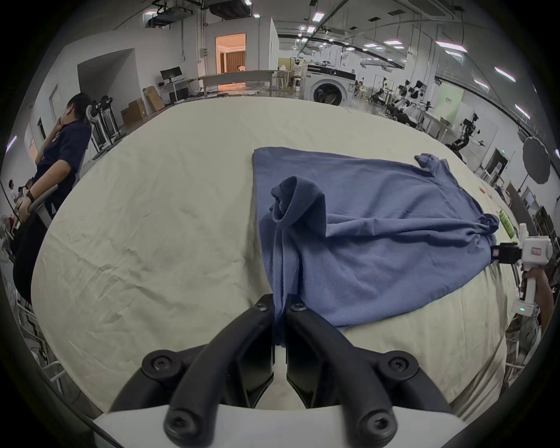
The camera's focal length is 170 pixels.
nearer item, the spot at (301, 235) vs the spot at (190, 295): spot at (190, 295)
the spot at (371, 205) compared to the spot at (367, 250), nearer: spot at (367, 250)
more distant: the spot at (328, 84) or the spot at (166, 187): spot at (328, 84)
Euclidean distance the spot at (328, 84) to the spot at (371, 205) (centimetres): 200.2
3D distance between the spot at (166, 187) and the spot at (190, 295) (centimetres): 18.4
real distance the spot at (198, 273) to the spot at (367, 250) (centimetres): 19.5
